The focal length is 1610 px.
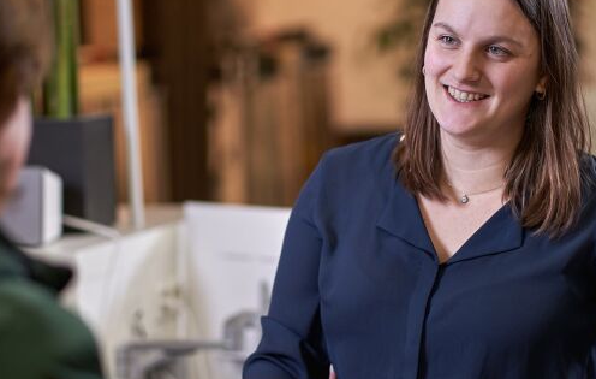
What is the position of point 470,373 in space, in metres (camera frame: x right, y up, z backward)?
(0.21, -0.23, -1.97)

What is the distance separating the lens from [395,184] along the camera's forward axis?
2.10 m

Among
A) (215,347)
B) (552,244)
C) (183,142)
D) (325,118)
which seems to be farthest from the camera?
(325,118)

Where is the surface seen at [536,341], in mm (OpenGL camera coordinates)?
(292, -185, -1966)

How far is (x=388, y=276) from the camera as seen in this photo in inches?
79.7

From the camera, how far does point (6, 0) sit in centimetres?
105

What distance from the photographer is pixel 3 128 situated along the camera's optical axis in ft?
3.51

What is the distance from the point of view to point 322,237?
2.10 m

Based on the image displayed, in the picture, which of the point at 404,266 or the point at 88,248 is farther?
the point at 88,248

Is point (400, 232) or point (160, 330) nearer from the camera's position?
point (400, 232)

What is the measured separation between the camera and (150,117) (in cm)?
611

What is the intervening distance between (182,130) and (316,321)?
4.21 metres

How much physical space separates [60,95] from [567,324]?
173cm

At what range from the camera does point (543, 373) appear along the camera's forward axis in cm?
198

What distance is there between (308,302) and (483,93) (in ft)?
1.17

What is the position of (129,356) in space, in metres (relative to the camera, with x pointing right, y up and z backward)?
(-0.33, -0.33, -3.17)

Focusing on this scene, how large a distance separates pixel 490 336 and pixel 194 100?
4470 millimetres

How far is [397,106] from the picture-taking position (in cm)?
815

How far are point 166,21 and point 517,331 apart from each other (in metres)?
4.39

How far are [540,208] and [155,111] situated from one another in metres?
4.27

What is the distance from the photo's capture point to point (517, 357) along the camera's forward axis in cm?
197

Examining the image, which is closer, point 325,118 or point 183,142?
point 183,142

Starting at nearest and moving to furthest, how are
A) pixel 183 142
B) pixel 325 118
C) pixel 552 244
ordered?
1. pixel 552 244
2. pixel 183 142
3. pixel 325 118
